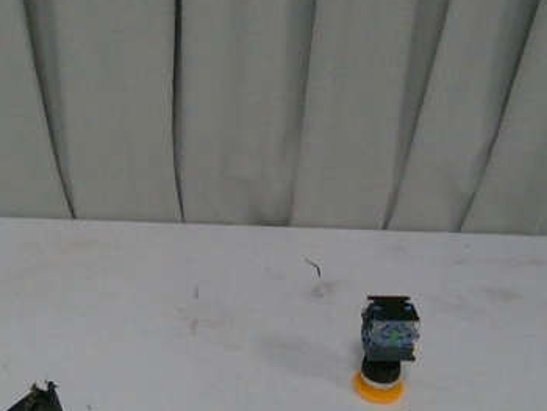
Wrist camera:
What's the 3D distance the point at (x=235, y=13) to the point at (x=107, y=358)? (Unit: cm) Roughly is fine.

32 centimetres

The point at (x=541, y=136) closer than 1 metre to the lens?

Yes

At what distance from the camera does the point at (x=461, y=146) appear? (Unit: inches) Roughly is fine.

26 inches

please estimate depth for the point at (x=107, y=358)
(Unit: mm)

488 millimetres

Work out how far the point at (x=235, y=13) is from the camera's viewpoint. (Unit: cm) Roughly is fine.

58 centimetres

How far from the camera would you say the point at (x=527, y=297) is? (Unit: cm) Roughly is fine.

60 centimetres

